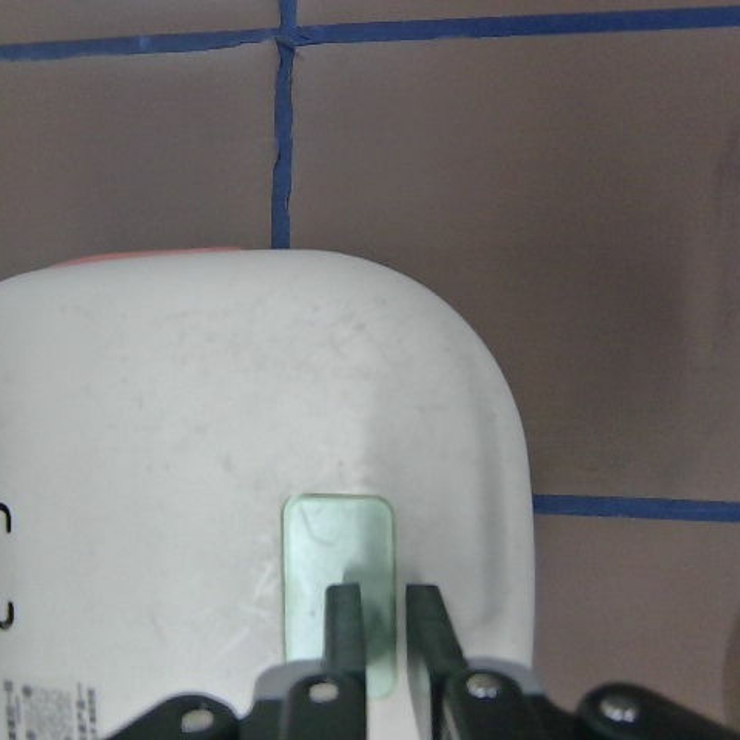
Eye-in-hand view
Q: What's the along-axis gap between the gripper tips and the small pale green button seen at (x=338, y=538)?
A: Roughly 20 millimetres.
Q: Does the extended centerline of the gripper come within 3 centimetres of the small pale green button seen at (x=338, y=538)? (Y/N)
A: Y
